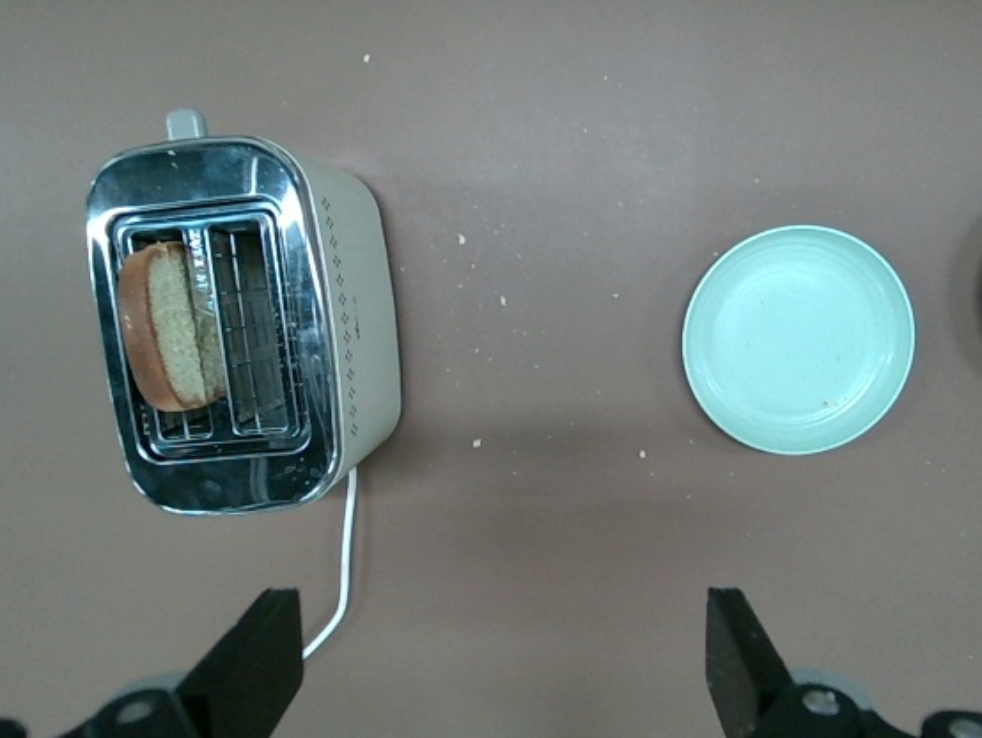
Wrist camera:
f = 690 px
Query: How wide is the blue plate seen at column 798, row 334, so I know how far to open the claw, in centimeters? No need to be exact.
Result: 20 cm
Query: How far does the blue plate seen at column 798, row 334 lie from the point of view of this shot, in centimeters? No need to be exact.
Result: 60 cm
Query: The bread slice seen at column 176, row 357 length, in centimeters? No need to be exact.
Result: 10 cm
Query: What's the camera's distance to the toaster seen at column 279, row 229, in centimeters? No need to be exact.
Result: 44 cm
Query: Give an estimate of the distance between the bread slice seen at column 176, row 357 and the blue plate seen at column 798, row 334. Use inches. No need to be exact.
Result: 19 in
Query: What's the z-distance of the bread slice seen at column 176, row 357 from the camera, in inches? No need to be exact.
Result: 16 in
